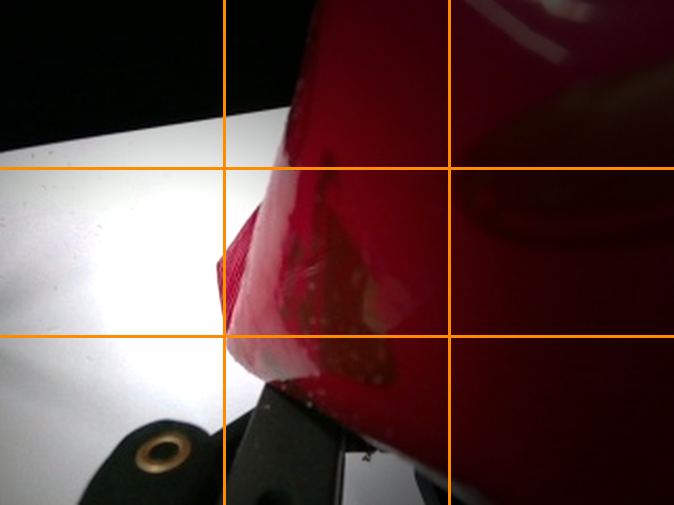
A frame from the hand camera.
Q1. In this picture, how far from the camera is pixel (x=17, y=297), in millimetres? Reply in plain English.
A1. Its depth is about 220 millimeters.

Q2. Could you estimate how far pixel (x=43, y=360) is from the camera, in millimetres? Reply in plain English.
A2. That's 194 millimeters.

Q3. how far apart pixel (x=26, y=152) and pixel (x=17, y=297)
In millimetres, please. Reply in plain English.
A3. Straight line: 163 millimeters.

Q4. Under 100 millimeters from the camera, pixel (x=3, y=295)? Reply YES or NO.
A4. NO

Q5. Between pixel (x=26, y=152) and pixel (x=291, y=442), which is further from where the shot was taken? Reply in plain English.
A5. It would be pixel (x=26, y=152).

